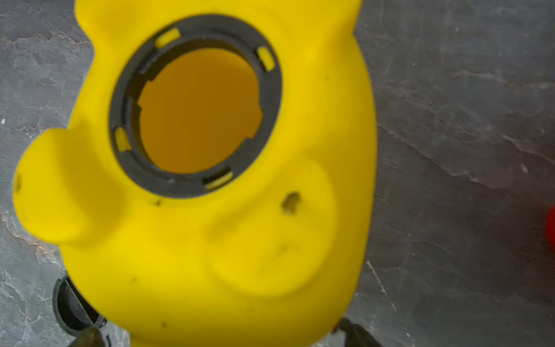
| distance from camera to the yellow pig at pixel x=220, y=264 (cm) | 5.6 |
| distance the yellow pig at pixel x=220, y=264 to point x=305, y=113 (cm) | 3.4 |
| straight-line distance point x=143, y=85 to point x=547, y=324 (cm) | 18.3 |
